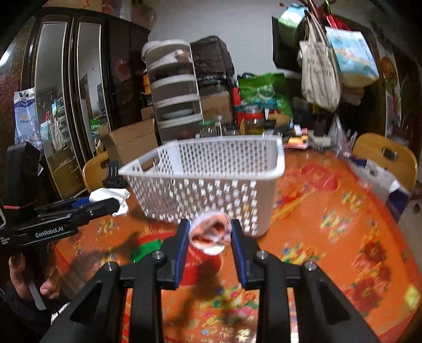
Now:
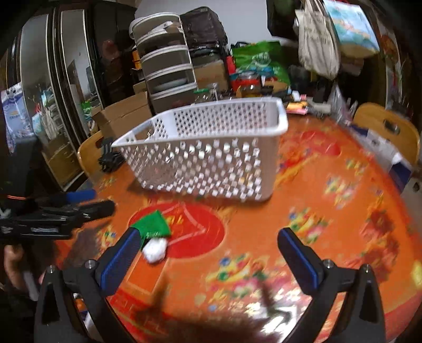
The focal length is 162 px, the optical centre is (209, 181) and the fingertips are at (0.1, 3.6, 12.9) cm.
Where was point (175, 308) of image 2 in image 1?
[170, 330]
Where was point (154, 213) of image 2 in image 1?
[155, 241]
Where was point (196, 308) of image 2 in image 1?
[190, 331]
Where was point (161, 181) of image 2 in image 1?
[163, 211]
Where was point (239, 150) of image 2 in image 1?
[238, 190]
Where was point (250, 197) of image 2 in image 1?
[247, 233]
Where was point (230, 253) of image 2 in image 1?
[224, 284]
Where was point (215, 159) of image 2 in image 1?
[215, 197]
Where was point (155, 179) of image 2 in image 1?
[157, 209]
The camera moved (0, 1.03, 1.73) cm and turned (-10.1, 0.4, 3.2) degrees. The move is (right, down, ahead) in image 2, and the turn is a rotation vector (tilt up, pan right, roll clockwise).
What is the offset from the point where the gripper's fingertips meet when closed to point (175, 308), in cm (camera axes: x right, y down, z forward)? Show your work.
Same point in image 1: (170, 330)
Lens distortion: too large to triangulate
Estimated depth: about 14.6 cm
Right of the camera: about -4.0 cm
Down from the camera: about 15.0 cm
From the fingertips = (right, down, depth) - fingertips = (-4.0, 15.0, 14.6) - (0.1, 3.6, 12.9) = (-4.1, 11.4, 1.7) cm
Between the fingers? no
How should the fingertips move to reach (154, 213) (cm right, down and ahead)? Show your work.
Same point in image 1: (155, 241)
Lens distortion: small
With the camera's turn undone = (155, 241) rotated by (10.1, -0.4, -3.2) degrees = (159, 213)
Disparity in x = 159 - 154 = 5 px, too small to triangulate
Estimated depth: about 27.2 cm
Right of the camera: about -9.6 cm
Down from the camera: about 5.6 cm
From the fingertips = (right, down, depth) - fingertips = (-9.6, 5.6, 27.2) - (0.1, 3.6, 12.9) = (-9.7, 2.0, 14.3) cm
Between the fingers? no
